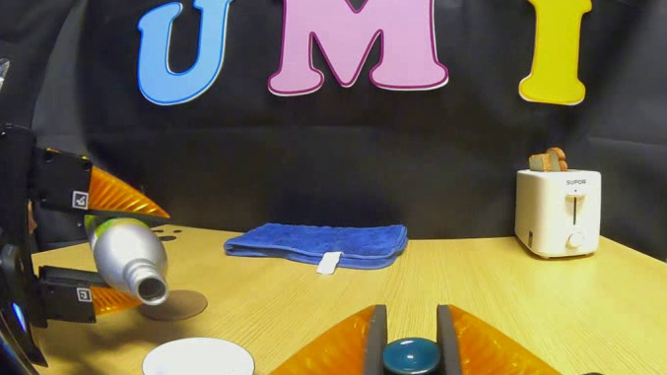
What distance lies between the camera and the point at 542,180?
0.44m

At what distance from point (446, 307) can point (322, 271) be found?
0.41 metres

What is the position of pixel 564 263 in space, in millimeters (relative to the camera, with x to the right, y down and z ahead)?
(369, 152, 404)

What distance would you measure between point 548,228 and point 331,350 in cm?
47.8

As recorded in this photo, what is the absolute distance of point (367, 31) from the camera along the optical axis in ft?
1.84

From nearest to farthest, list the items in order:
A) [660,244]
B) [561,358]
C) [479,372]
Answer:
[479,372] → [561,358] → [660,244]

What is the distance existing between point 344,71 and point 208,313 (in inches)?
21.19

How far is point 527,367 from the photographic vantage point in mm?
72

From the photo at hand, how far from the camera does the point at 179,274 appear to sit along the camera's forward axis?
48.6 centimetres

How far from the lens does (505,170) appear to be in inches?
23.55

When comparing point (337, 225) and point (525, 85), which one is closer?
point (525, 85)

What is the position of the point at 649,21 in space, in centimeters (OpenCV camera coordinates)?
(67.6, -43.4, 33.0)

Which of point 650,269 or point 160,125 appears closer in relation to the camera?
point 650,269

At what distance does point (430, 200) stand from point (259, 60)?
0.51 m

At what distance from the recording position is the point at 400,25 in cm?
54.3

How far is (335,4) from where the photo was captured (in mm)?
554

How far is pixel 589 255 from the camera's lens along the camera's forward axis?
1.331 feet

